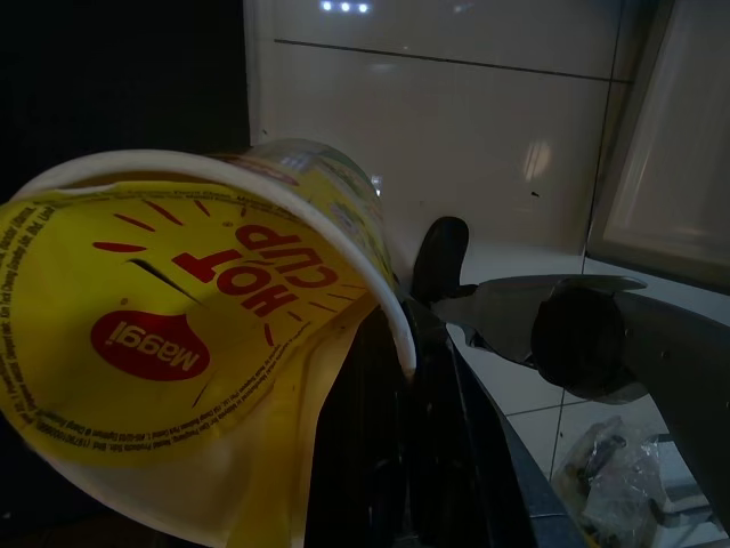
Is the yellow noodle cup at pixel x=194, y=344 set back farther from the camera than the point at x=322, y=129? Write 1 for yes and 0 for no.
0
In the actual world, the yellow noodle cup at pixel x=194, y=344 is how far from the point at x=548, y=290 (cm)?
36.5
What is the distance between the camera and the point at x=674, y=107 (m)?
0.670
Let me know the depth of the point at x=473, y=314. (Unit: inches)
21.0
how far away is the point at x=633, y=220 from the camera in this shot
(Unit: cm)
72.5
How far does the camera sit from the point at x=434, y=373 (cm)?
7.3
